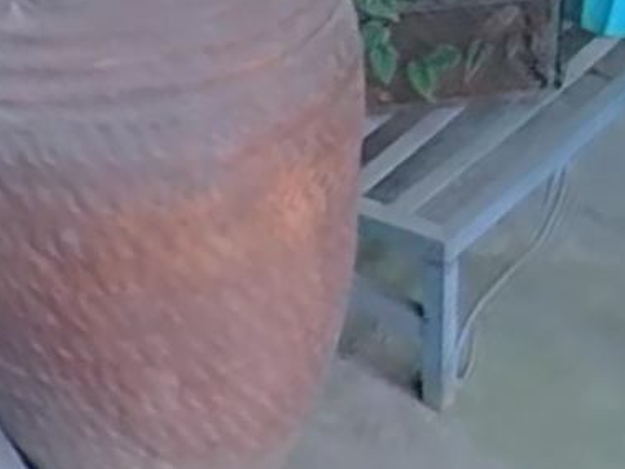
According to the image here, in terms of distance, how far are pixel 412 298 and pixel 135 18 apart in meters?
0.562

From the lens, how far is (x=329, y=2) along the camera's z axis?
0.931 m

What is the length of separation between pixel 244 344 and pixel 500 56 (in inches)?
20.48

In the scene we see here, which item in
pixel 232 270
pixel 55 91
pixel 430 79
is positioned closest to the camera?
pixel 55 91

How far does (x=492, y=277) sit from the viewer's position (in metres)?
1.453

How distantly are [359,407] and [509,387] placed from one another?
16.8cm

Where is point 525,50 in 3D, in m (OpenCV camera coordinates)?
(0.227, -0.197, 1.344)

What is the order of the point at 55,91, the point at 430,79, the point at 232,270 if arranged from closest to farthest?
1. the point at 55,91
2. the point at 232,270
3. the point at 430,79

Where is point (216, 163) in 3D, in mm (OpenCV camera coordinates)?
(-65, -48, 848)

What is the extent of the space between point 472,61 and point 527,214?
25.2 centimetres

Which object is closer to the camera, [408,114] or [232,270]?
[232,270]

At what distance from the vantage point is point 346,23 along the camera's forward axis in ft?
3.084

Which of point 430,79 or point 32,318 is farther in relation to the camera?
point 430,79

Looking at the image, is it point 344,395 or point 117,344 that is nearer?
point 117,344

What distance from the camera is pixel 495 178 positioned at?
1.301 meters

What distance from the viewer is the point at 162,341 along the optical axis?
92.3 centimetres

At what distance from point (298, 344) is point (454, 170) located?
0.371 meters

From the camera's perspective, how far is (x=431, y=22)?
1.324m

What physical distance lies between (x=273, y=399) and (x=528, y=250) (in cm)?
53.5

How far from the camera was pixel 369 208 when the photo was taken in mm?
1206

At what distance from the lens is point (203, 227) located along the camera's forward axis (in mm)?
867

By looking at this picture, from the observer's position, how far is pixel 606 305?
56.56 inches

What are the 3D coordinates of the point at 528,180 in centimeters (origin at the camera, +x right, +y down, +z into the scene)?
(22.1, -5.5, 128.5)
